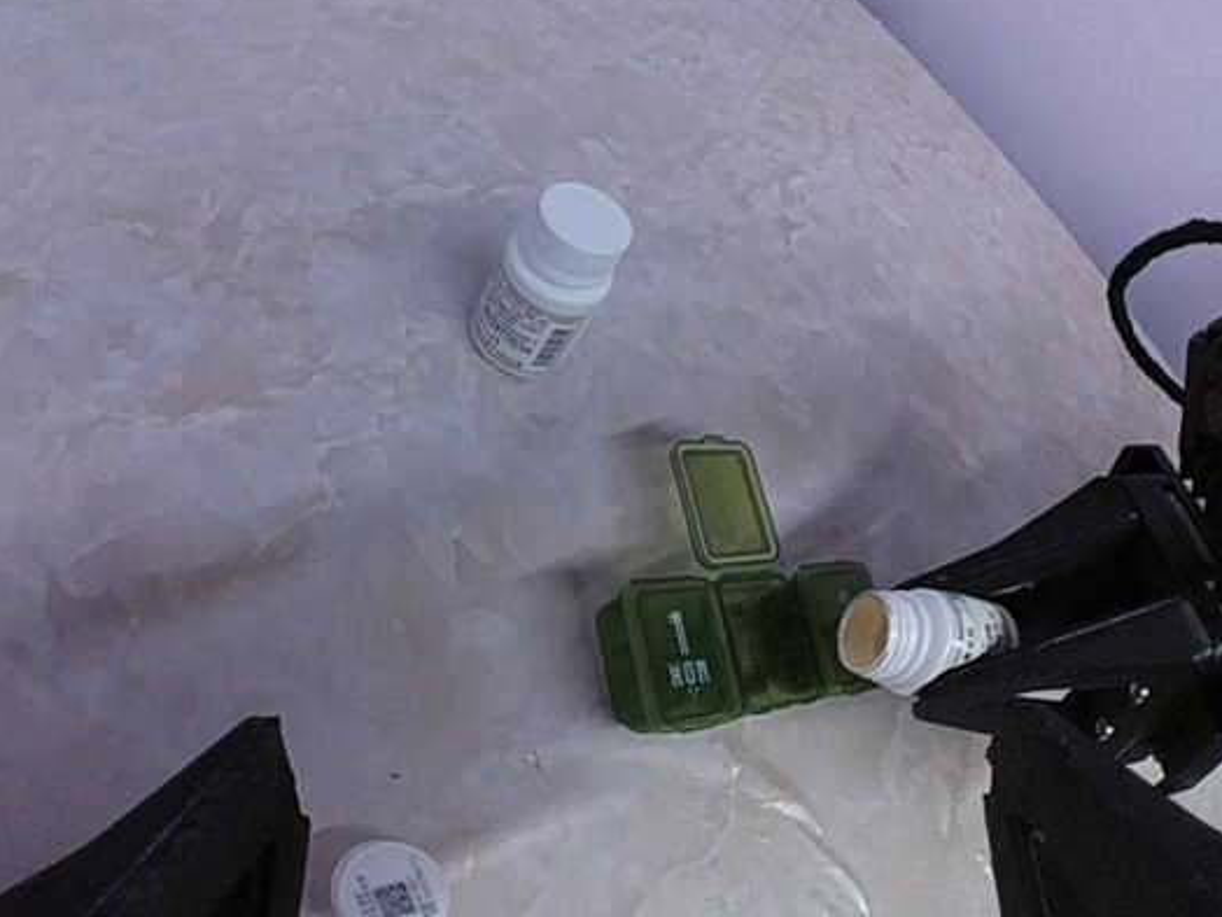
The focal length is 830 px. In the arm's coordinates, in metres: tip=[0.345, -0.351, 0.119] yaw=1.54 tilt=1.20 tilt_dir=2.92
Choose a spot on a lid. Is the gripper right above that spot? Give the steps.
Lid: at (726, 507)
Going straight down, the gripper lands at: (441, 842)
Error right in the image ≈ 0.071 m
Error up in the image ≈ 0.100 m
Image right, in the arm's axes = (cos(yaw), sin(yaw)) = (cos(1.54), sin(1.54)) = (0.031, 1.000)
Image up, in the arm's axes = (-sin(yaw), cos(yaw)) = (-1.000, 0.031)
Move = error right * image right + error up * image up = 0.071 * (0.031, 1.000) + 0.100 * (-1.000, 0.031) = (-0.098, 0.074) m
Goal = tip + move = (0.345, -0.351) + (-0.098, 0.074) = (0.247, -0.277) m
Distance to move = sqrt((-0.098)^2 + 0.074^2) = 0.123 m
Lined up (within 0.02 m)? 0.123 >= 0.02, so no
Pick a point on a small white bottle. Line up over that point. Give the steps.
Small white bottle: at (553, 276)
Going straight down, the gripper lands at: (441, 842)
Error right in the image ≈ 0.004 m
Error up in the image ≈ 0.144 m
Image right, in the arm's axes = (cos(yaw), sin(yaw)) = (cos(1.54), sin(1.54)) = (0.031, 1.000)
Image up, in the arm's axes = (-sin(yaw), cos(yaw)) = (-1.000, 0.031)
Move = error right * image right + error up * image up = 0.004 * (0.031, 1.000) + 0.144 * (-1.000, 0.031) = (-0.144, 0.008) m
Goal = tip + move = (0.345, -0.351) + (-0.144, 0.008) = (0.201, -0.343) m
Distance to move = sqrt((-0.144)^2 + 0.008^2) = 0.144 m
Lined up before moving (within 0.02 m)? 0.144 >= 0.02, so no
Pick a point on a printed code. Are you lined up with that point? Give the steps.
Printed code: at (560, 334)
Going straight down, the gripper lands at: (441, 842)
Error right in the image ≈ 0.014 m
Error up in the image ≈ 0.142 m
Image right, in the arm's axes = (cos(yaw), sin(yaw)) = (cos(1.54), sin(1.54)) = (0.031, 1.000)
Image up, in the arm's axes = (-sin(yaw), cos(yaw)) = (-1.000, 0.031)
Move = error right * image right + error up * image up = 0.014 * (0.031, 1.000) + 0.142 * (-1.000, 0.031) = (-0.142, 0.018) m
Goal = tip + move = (0.345, -0.351) + (-0.142, 0.018) = (0.203, -0.333) m
Distance to move = sqrt((-0.142)^2 + 0.018^2) = 0.143 m
Lined up (within 0.02 m)? 0.143 >= 0.02, so no
